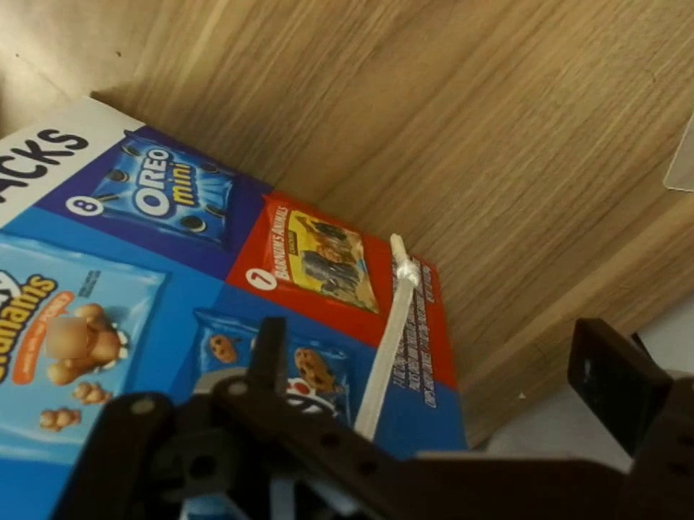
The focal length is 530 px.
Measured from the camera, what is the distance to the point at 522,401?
390 mm

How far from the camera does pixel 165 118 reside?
309 millimetres

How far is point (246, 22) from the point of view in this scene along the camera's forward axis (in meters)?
0.28

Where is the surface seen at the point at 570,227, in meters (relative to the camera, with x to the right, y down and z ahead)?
(0.132, -0.019, 0.318)

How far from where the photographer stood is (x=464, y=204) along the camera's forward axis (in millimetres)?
317

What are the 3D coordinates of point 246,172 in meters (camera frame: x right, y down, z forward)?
(-0.061, -0.053, 0.321)

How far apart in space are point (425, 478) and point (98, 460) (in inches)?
2.19

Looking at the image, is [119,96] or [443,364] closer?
[443,364]

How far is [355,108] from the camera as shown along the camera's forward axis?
0.29 m

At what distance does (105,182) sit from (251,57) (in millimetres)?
104

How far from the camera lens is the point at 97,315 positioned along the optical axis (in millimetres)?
180

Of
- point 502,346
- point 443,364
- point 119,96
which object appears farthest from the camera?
point 502,346

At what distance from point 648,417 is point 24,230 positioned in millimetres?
209

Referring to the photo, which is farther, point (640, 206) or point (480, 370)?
point (480, 370)

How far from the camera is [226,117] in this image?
30.4 centimetres

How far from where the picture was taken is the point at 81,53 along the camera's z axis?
0.29 meters

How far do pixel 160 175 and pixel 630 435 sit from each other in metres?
0.23
